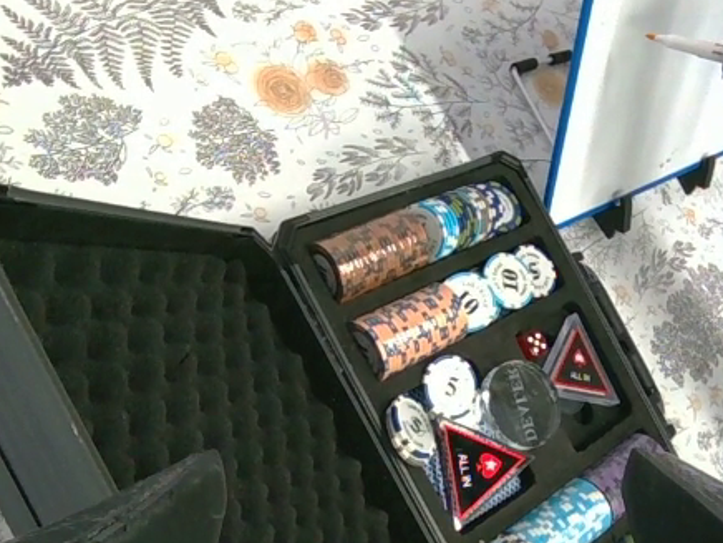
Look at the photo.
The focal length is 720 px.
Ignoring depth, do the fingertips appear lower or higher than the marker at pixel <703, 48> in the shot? Lower.
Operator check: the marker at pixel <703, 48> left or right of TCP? Right.
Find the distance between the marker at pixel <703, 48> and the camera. About 18 in.
